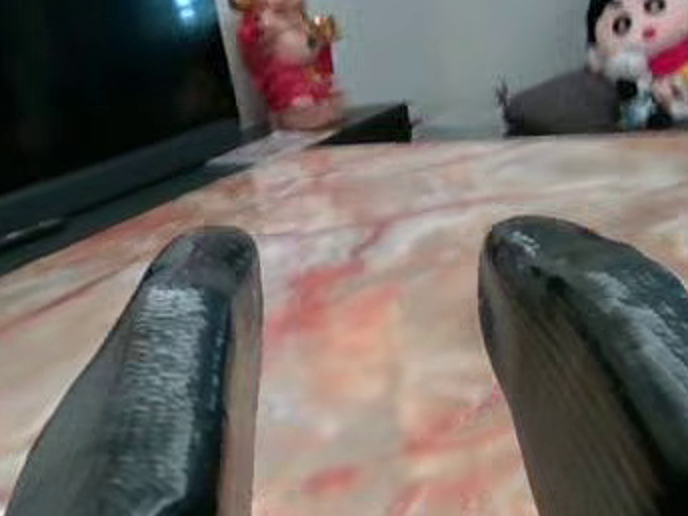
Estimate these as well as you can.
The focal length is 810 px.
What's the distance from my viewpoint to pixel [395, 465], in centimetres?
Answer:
about 36.3 centimetres
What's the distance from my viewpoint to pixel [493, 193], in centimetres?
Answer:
about 74.1 centimetres
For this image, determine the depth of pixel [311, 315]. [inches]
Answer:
about 21.5 inches
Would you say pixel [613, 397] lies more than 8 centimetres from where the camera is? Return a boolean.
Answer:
false
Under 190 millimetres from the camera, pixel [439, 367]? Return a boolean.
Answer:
false
